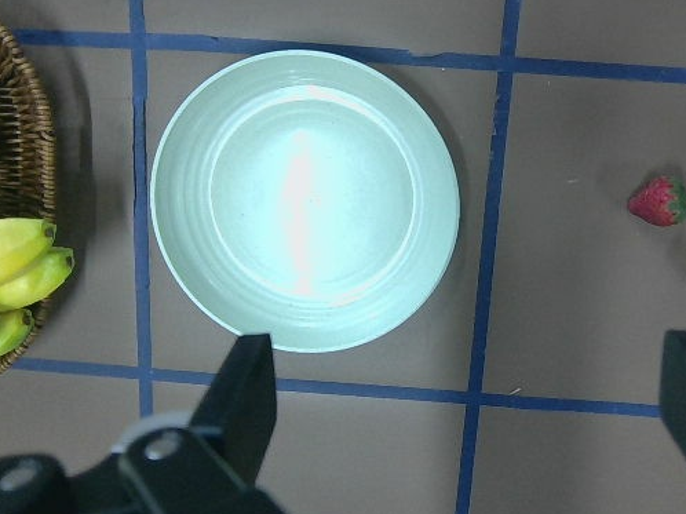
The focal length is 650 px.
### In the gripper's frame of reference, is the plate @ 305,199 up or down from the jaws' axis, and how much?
down 24 millimetres

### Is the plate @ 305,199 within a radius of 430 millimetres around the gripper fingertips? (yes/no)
yes

